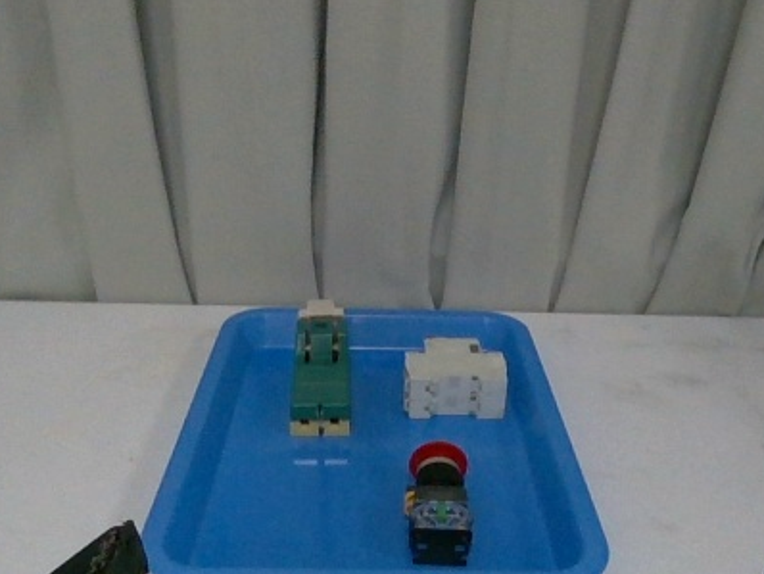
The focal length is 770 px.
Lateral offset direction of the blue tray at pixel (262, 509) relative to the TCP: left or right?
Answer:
left
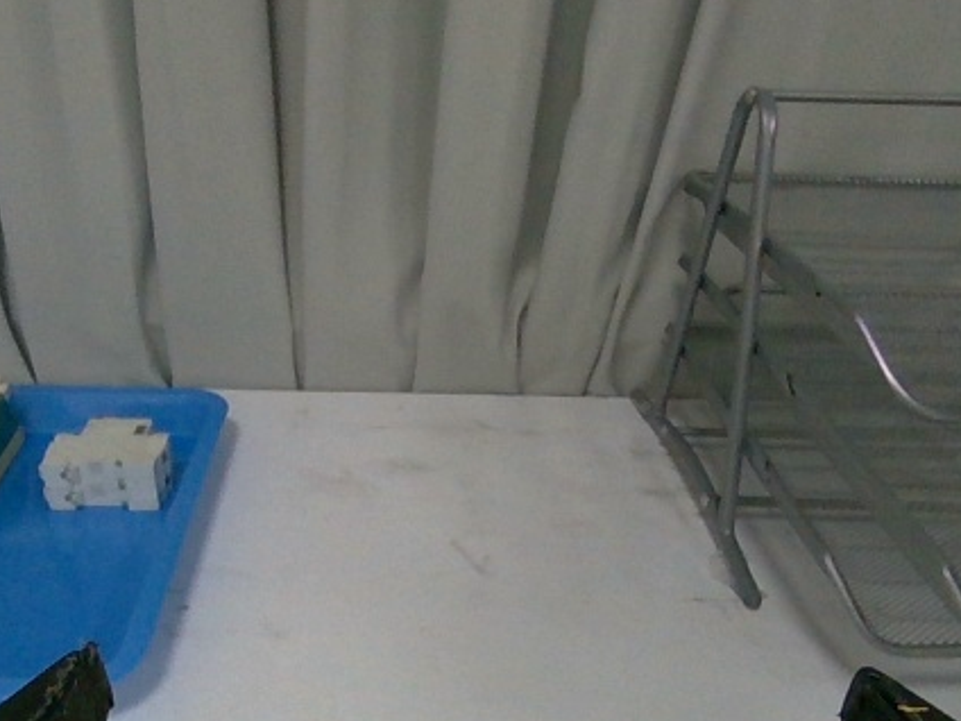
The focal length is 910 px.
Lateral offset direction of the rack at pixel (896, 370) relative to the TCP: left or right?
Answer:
right
